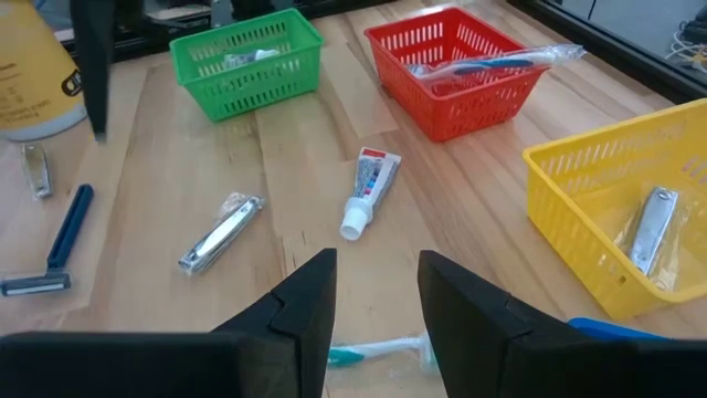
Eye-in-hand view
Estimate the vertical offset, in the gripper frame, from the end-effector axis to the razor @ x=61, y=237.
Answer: 7 centimetres down
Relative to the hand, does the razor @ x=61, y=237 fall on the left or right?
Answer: left
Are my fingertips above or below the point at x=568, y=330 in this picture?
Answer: above
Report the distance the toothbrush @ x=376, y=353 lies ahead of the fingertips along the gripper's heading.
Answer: 7 centimetres
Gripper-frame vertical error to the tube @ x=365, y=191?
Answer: 3 centimetres down
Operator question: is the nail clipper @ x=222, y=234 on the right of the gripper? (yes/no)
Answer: no
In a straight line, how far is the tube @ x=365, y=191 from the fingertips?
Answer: 16 centimetres
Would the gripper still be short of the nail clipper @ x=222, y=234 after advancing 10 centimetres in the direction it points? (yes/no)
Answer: yes
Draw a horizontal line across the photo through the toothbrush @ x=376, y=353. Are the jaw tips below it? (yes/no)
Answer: no
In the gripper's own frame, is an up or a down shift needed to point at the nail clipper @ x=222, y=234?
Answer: down
